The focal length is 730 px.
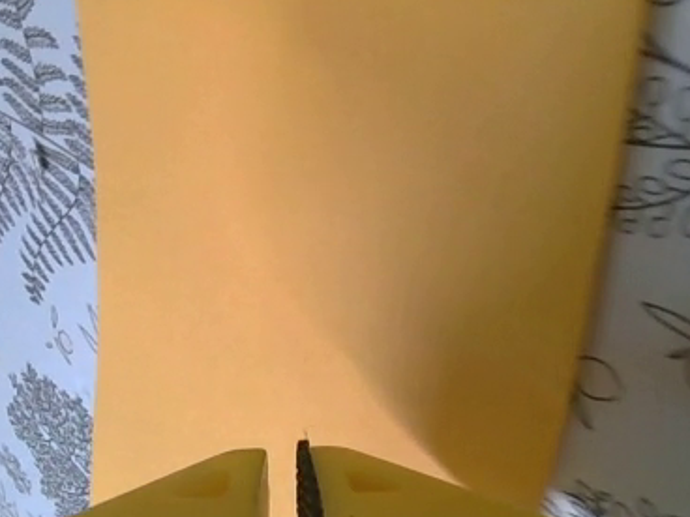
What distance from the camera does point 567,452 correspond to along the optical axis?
0.311 feet

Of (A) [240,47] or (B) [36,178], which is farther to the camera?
(B) [36,178]

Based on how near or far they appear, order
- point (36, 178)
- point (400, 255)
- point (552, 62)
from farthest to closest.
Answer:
1. point (36, 178)
2. point (400, 255)
3. point (552, 62)

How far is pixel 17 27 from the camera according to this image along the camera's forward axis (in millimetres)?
136

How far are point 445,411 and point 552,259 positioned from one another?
30 millimetres

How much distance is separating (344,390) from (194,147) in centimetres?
4.5

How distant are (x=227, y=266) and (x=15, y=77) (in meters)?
0.07

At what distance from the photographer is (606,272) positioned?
82 millimetres

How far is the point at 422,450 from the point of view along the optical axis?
0.362ft

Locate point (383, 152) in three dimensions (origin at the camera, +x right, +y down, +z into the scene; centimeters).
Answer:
(0.5, -1.4, 9.4)

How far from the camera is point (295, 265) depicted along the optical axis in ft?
0.37

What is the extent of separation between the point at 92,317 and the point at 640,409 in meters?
0.12

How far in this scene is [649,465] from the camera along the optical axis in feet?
0.29

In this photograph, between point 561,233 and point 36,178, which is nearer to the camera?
point 561,233

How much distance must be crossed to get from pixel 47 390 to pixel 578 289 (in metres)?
0.15

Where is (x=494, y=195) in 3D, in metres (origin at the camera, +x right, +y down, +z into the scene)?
(0.017, -0.007, 0.086)

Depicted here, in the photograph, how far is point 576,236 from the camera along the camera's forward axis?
82 mm

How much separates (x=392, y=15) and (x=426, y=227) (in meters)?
0.03

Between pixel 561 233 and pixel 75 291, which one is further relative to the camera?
pixel 75 291

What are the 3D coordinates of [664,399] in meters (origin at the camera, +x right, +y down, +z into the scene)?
(0.034, 0.015, 0.084)

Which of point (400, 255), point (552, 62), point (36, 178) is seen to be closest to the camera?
point (552, 62)

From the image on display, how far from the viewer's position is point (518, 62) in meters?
0.08

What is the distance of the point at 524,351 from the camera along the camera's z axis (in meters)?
0.09
